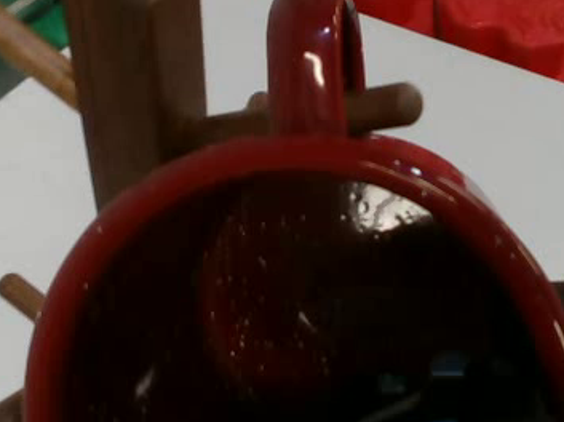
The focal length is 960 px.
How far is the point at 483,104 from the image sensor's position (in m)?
0.667

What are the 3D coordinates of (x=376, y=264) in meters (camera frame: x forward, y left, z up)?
(0.200, -0.020, -0.011)

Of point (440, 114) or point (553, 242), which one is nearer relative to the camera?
point (553, 242)

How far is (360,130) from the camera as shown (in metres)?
0.197

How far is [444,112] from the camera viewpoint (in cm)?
66.1

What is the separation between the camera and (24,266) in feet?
1.868

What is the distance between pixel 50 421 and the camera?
16.7 centimetres

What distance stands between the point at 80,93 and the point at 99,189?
1.17 inches

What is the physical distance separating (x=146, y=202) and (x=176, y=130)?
0.069 meters

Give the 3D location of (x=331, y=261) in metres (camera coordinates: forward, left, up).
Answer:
(0.202, -0.010, -0.011)

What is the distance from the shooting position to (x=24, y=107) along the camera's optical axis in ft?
2.185

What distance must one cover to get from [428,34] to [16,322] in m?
0.469

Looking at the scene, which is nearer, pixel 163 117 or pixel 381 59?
pixel 163 117

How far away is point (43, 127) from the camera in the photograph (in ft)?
2.139

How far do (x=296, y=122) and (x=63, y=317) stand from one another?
0.050 m

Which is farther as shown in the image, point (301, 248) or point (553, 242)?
point (553, 242)

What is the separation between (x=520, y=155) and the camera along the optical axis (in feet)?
2.066

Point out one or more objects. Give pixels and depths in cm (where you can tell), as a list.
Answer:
- red mug (278, 315)
- short peg (385, 107): 19.4 cm
